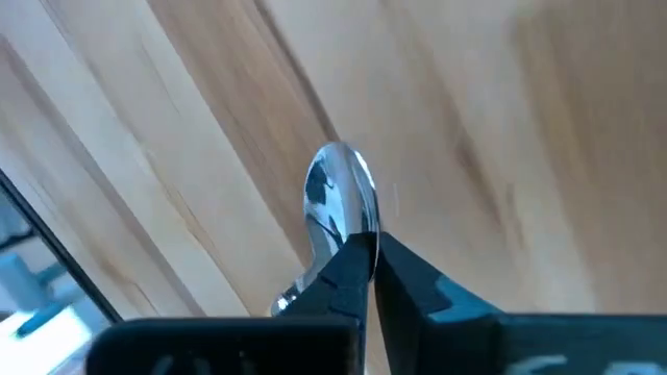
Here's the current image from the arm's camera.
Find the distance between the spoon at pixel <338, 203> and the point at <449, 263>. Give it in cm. 4.5 centimeters.
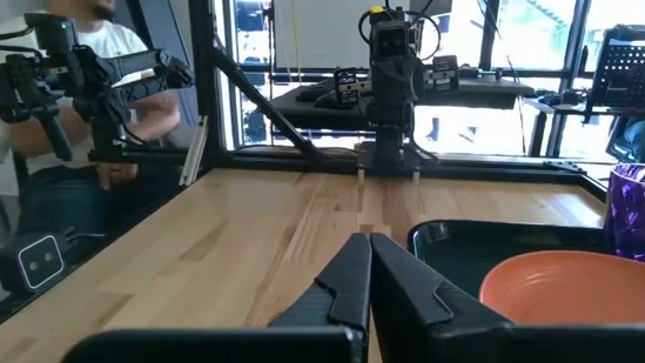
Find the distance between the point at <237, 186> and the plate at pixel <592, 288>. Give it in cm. 54.5 centimeters.
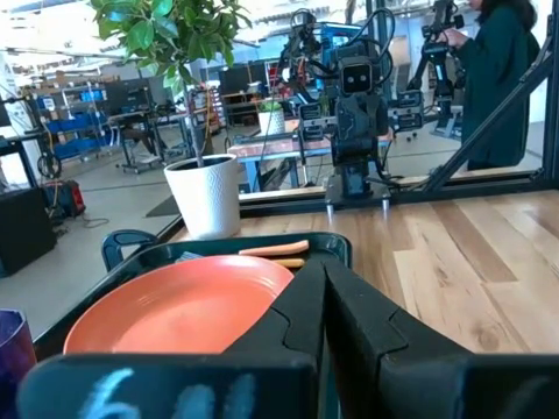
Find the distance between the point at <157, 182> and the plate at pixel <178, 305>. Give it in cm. 516.5 centimeters.
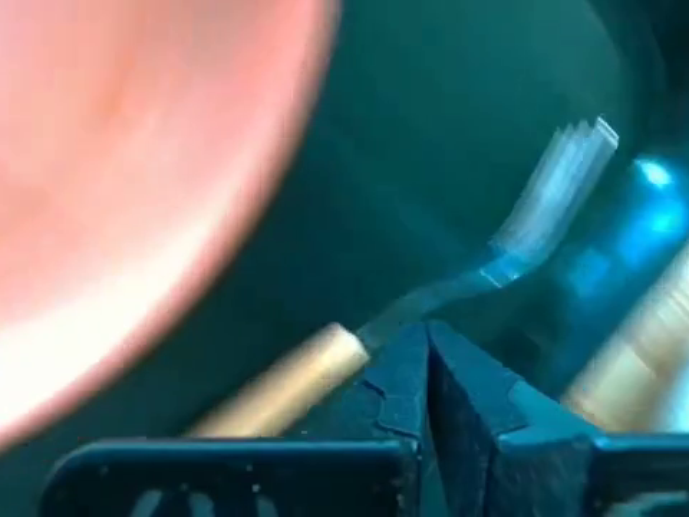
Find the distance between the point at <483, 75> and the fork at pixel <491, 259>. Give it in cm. 5.8 centimeters.
